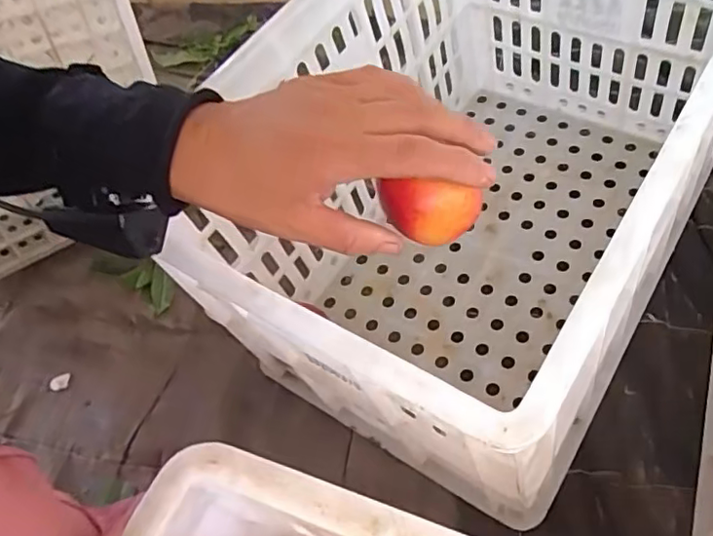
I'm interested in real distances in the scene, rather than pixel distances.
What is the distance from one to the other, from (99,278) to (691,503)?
0.69 meters

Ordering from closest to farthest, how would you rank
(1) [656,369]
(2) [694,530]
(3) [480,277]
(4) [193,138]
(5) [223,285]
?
1. (4) [193,138]
2. (5) [223,285]
3. (2) [694,530]
4. (1) [656,369]
5. (3) [480,277]

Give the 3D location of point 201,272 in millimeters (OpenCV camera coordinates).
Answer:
(-92, 2, 376)

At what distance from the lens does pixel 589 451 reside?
0.55 meters

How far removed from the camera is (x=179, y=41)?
96.9 centimetres

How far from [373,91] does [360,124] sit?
0.03 metres

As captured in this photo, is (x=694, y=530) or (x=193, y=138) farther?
(x=694, y=530)

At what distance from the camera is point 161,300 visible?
0.75 m

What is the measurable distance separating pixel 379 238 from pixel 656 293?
431 mm

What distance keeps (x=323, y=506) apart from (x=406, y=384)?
0.225 ft

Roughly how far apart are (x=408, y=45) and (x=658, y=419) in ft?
1.53

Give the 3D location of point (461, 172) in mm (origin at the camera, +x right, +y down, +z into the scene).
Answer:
(52, -47, 288)

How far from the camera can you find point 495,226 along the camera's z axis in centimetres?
69.1

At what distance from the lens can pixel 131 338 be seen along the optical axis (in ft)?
2.37

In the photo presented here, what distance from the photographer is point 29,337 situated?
750 mm

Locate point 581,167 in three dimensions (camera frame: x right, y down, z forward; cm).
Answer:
(27.7, -12.4, 70.1)

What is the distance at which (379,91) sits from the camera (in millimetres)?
302

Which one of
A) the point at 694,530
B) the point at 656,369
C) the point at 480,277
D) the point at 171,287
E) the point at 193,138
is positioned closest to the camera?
the point at 193,138

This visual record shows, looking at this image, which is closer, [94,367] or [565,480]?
[565,480]

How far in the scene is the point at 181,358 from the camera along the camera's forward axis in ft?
2.30

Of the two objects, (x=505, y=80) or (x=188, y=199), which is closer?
(x=188, y=199)

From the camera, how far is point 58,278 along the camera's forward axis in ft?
2.56

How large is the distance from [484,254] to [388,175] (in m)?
0.42
